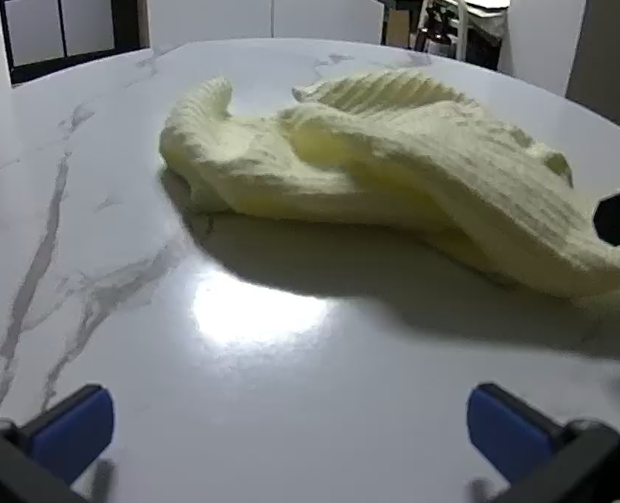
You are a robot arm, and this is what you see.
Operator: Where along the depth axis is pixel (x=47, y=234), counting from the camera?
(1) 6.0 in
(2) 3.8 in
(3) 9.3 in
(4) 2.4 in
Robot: (3)
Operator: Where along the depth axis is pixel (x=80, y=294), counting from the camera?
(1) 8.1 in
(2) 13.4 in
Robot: (1)
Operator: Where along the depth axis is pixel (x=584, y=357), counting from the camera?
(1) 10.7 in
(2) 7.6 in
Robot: (2)
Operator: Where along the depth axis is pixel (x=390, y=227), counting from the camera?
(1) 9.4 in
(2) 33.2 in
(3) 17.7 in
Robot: (1)
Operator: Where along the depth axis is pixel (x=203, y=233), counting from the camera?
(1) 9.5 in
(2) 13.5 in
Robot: (1)
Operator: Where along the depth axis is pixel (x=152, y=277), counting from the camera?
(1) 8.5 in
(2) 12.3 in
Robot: (1)
